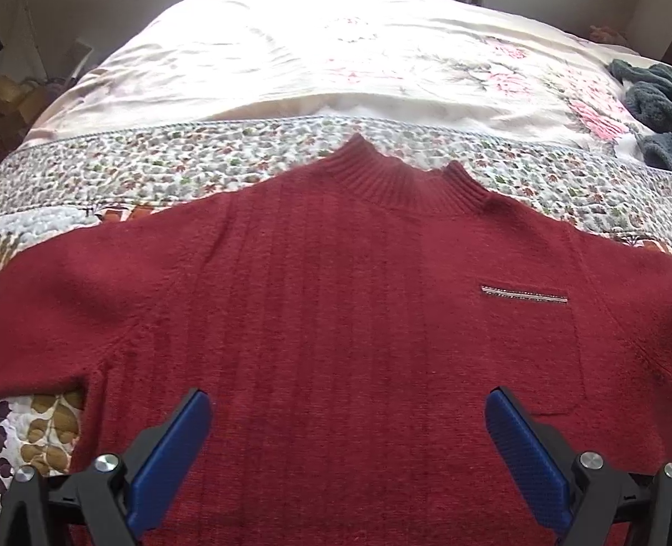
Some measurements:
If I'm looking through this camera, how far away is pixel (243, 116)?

roughly 40.7 centimeters

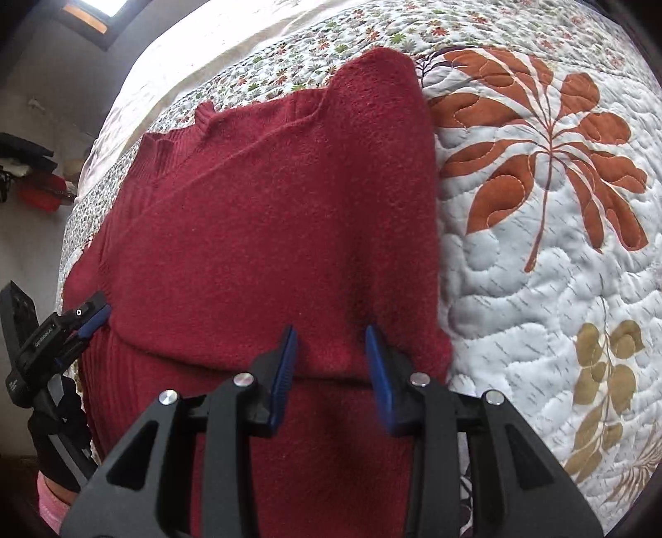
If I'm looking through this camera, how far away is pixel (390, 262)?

roughly 9.8 centimeters

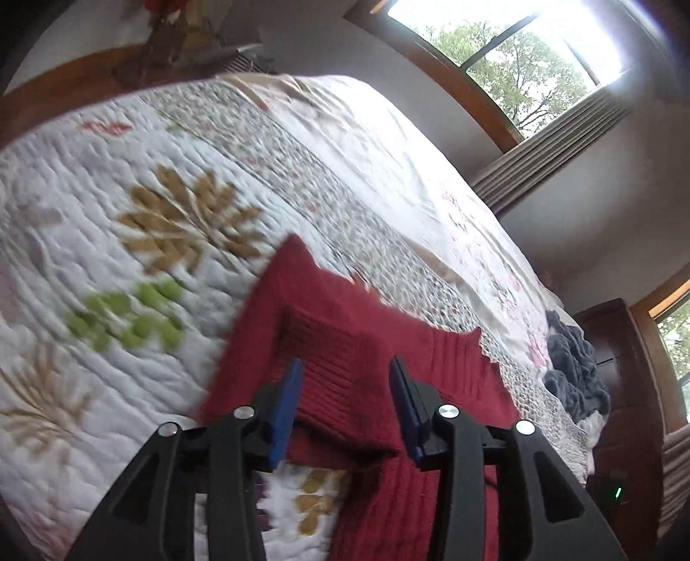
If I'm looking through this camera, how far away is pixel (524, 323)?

roughly 72.1 centimeters

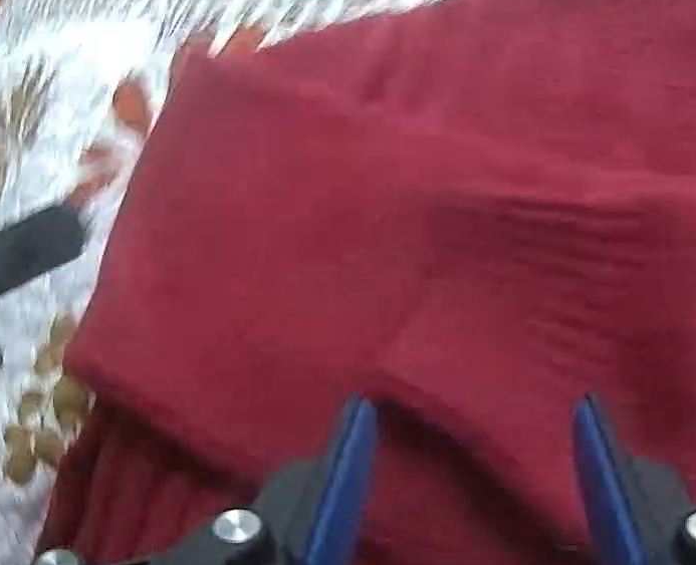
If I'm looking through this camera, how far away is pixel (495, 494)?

roughly 17.3 centimeters

